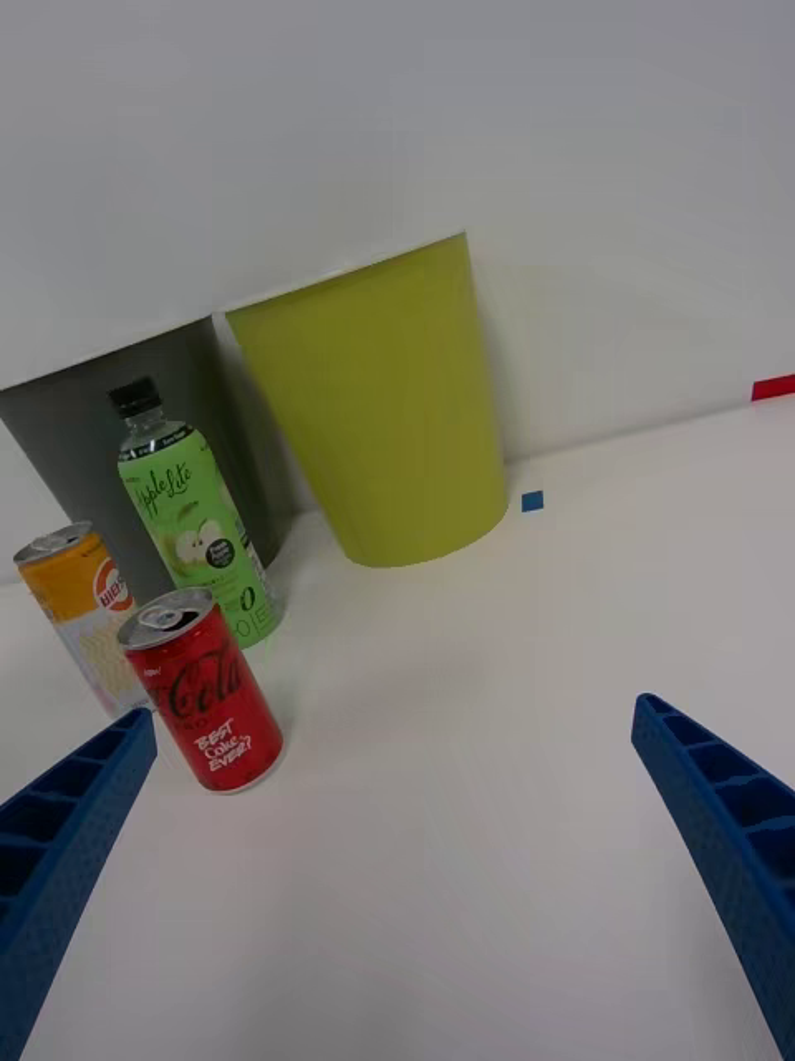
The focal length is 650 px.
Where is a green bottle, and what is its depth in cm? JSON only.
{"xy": [187, 526], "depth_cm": 44.8}
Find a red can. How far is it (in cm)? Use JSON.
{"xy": [204, 693], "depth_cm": 32.4}
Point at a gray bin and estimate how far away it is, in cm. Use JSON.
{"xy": [90, 440], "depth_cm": 48.7}
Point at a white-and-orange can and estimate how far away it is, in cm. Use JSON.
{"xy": [75, 610], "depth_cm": 41.1}
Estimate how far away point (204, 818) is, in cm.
34.5
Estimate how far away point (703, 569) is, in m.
0.41
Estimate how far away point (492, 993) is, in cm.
22.7
